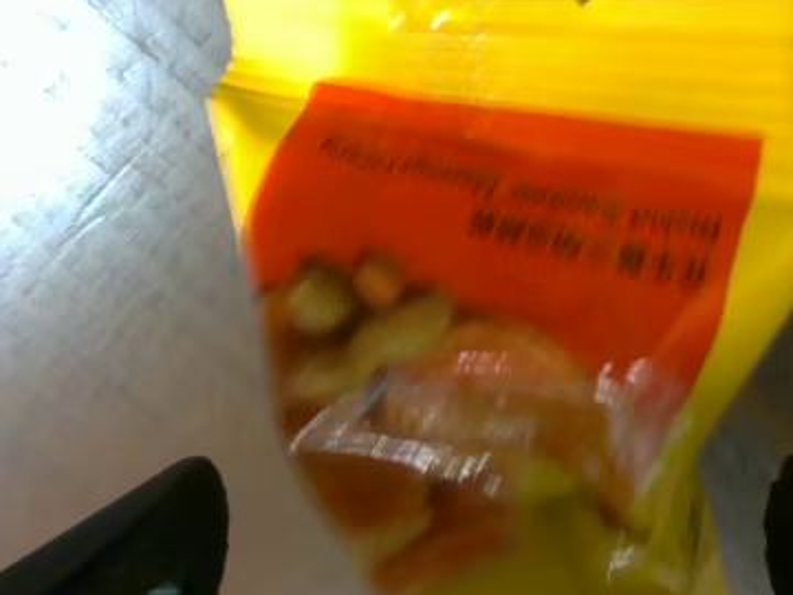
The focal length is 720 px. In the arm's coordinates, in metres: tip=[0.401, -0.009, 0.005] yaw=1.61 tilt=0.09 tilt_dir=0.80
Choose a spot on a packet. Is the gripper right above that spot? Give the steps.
Packet: at (538, 298)
Going straight down, the gripper lands at: (479, 420)
Gap right in the picture ≈ 0.003 m
Gap up in the picture ≈ 0.046 m
Picture right, in the arm's axes = (cos(yaw), sin(yaw)) = (cos(1.61), sin(1.61)) = (-0.039, 0.999)
Picture up, in the arm's axes = (-sin(yaw), cos(yaw)) = (-0.999, -0.039)
Move = gap right * picture right + gap up * picture up = 0.003 * (-0.039, 0.999) + 0.046 * (-0.999, -0.039) = (-0.046, 0.001) m
New position = tip + move = (0.401, -0.009) + (-0.046, 0.001) = (0.355, -0.008) m
Distance to move = sqrt((-0.046)^2 + 0.001^2) = 0.046 m
Lined up (within 0.02 m)? 0.046 >= 0.02, so no
